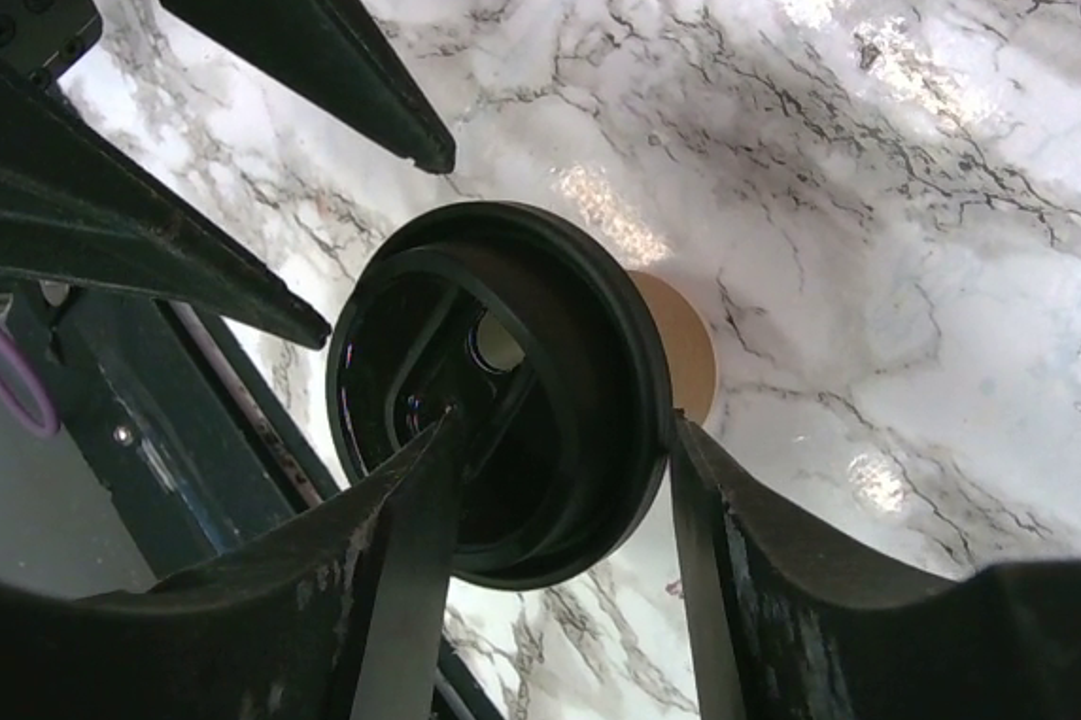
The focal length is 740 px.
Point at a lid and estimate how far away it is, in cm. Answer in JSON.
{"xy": [573, 301], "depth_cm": 15.0}
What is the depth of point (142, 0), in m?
0.37
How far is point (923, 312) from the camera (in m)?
0.21
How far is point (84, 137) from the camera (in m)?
0.11
